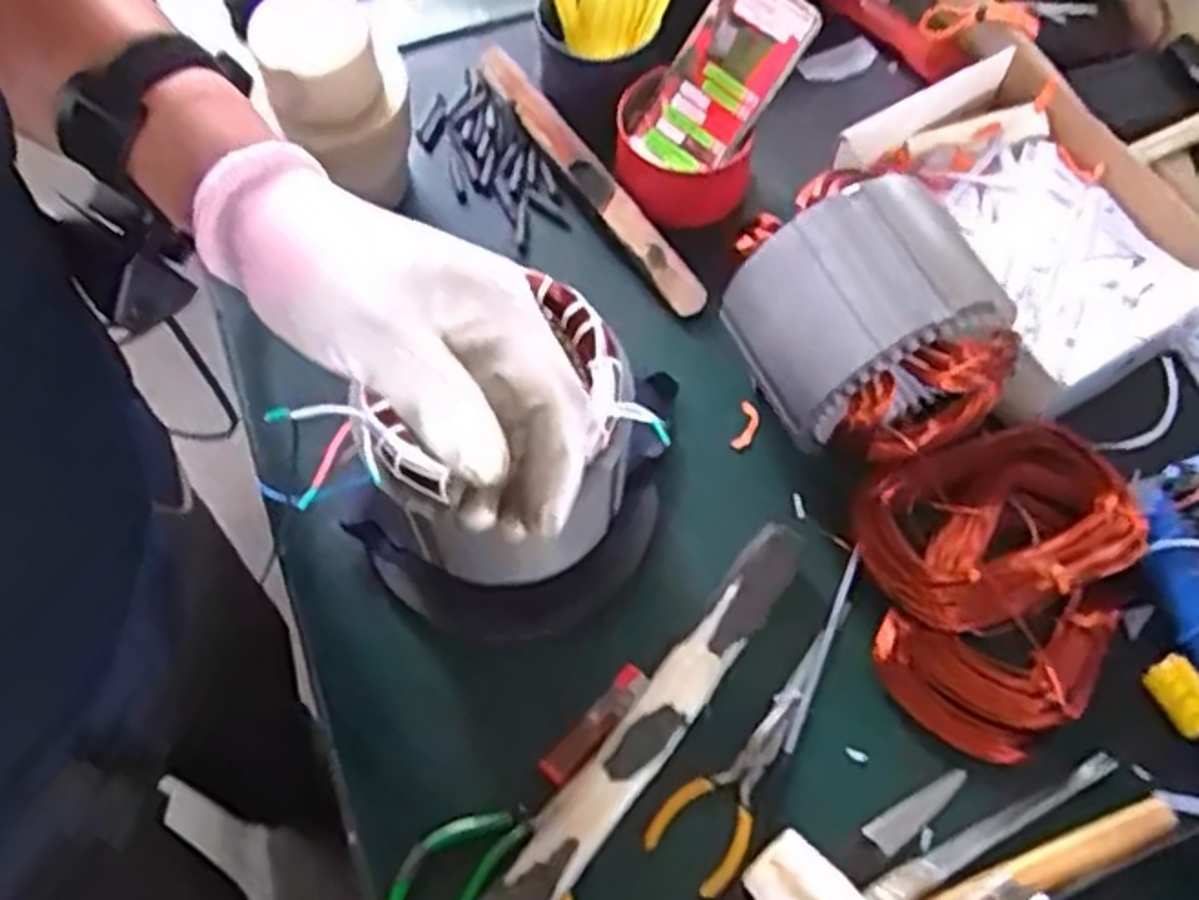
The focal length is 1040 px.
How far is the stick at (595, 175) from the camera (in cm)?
80.1
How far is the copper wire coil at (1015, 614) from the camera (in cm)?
67.6
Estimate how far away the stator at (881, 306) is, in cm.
66.8
